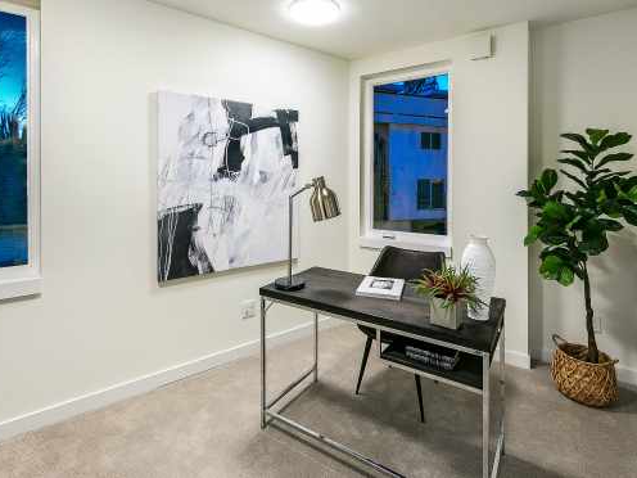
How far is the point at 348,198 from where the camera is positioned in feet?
13.4

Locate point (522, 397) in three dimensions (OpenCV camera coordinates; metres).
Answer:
(1.27, 0.99, 2.66)

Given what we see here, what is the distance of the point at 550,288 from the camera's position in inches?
125

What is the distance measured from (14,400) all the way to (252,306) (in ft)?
5.22

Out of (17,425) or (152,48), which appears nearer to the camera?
(17,425)

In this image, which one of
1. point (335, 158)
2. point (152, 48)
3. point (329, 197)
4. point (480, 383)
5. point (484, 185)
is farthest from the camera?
point (335, 158)

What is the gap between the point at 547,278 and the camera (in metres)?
2.58

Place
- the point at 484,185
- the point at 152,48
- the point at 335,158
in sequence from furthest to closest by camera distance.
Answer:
the point at 335,158
the point at 484,185
the point at 152,48

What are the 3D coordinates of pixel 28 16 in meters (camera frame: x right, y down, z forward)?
(-1.54, -1.18, 2.18)

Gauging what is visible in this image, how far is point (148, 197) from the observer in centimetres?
265

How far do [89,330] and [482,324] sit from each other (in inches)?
84.7

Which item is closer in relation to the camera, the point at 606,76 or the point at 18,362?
the point at 18,362

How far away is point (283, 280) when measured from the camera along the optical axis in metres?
2.29

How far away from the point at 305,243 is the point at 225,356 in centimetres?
117

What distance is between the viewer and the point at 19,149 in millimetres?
2192

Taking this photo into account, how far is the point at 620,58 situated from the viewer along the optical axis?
284 cm

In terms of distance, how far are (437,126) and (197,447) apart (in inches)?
119

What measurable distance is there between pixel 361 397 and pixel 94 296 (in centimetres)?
173

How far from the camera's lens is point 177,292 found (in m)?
2.84

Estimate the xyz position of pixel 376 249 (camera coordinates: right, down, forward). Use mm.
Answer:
(545, 103, 3953)

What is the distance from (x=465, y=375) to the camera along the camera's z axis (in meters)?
1.72

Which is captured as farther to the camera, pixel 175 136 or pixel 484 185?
pixel 484 185

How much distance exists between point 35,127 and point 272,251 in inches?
69.6
